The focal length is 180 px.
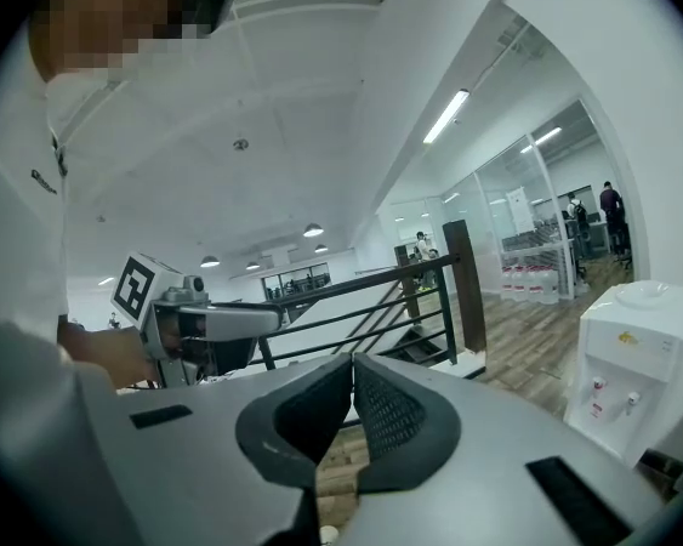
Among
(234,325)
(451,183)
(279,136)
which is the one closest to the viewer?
(234,325)

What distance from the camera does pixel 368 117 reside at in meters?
1.964

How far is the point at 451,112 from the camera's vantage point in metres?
1.727

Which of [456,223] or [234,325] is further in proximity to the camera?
[456,223]

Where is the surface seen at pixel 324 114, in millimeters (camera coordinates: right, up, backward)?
(-279, 2338, -2189)

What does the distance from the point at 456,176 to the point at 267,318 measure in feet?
13.576

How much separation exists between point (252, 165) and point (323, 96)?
5.514ft

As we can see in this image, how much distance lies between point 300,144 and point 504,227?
3685mm

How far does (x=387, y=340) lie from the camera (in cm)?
264.7

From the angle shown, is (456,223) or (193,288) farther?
(456,223)

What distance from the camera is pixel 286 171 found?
322.9cm

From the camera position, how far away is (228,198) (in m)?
3.394

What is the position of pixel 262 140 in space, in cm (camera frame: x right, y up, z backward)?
(-122.9, 201.3, -231.2)

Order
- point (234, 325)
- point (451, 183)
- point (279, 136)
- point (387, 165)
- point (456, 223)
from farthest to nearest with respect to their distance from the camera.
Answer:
point (451, 183)
point (279, 136)
point (387, 165)
point (456, 223)
point (234, 325)

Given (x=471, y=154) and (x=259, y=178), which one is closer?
(x=471, y=154)

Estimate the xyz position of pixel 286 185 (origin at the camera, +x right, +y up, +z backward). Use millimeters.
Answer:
(-1187, 1878, -3627)

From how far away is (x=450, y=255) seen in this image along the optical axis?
4.274ft

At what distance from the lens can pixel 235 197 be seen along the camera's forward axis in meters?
3.429

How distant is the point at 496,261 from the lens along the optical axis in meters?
2.602

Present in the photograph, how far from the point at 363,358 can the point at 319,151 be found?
3.648m

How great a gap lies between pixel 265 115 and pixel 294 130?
559mm

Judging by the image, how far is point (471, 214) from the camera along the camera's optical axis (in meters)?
2.954

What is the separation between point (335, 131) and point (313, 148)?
1.648ft
